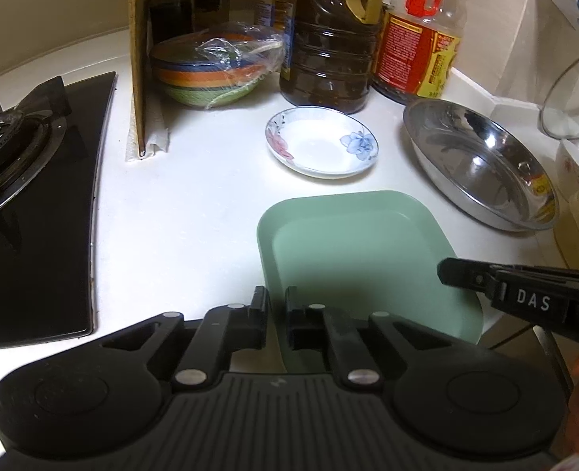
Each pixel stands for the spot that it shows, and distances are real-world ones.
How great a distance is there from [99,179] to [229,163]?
123 mm

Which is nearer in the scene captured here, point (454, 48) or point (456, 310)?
point (456, 310)

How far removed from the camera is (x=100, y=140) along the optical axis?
0.247 m

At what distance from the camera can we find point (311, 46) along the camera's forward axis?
0.257 m

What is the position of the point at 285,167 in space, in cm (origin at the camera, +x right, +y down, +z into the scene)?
(-0.3, -5.9, 24.7)

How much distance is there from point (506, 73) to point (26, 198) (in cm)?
61.1

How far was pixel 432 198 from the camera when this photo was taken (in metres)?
0.243

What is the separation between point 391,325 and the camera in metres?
0.087

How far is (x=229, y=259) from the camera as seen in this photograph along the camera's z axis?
187 mm

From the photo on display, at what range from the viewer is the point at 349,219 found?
0.705ft

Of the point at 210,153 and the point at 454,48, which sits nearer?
the point at 210,153

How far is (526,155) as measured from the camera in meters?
0.277

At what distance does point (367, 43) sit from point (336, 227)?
0.672 feet

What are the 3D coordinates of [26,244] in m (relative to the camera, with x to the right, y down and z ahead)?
(-0.211, 0.010, 0.165)

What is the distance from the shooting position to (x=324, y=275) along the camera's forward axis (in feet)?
0.603

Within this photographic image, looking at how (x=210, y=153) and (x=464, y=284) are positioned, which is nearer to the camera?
(x=464, y=284)

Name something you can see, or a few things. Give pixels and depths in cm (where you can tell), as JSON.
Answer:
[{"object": "upright brown board", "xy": [139, 61]}, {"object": "black gas hob", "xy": [28, 192], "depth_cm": 19.6}, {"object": "white countertop", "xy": [190, 216], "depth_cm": 20.6}]

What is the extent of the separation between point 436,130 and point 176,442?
37.2 cm
